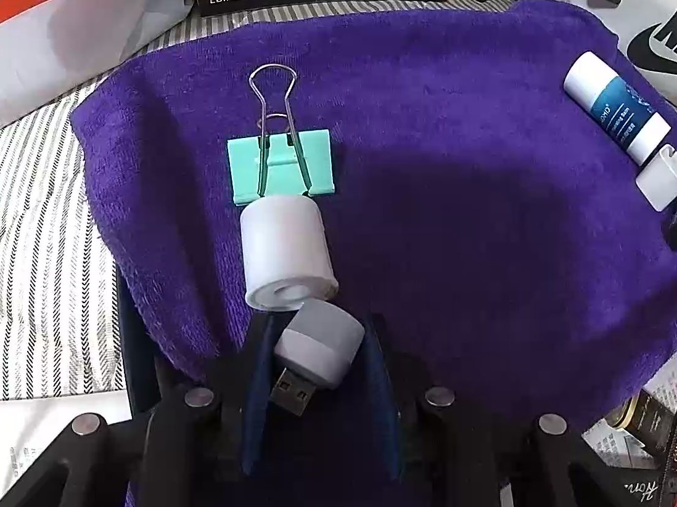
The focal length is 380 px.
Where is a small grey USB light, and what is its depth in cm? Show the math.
Position in the image: (318, 345)
Edges: (278, 339), (343, 376)
Size in the image = √((343 − 278)² + (376 − 339)²) = 75 px
True size ≈ 2.2 cm
Distance = focal length × true size ÷ size in the image = 380 × 2.2 ÷ 75 = 11.1 cm
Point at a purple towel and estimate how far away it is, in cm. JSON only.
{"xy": [486, 217], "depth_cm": 15.3}
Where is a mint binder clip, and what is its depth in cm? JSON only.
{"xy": [291, 161], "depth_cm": 14.9}
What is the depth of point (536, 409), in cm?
11.2
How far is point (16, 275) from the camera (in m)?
0.14
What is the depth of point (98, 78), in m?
0.21
